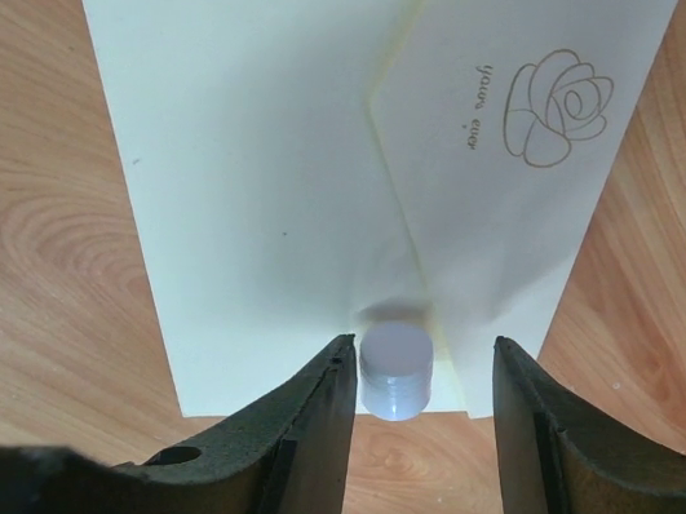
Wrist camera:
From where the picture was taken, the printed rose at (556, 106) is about 0.118 meters away.
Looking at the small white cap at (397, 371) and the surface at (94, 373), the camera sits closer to the small white cap at (397, 371).
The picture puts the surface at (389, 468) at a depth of 0.212 meters.
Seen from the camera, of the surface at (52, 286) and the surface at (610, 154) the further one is the surface at (52, 286).
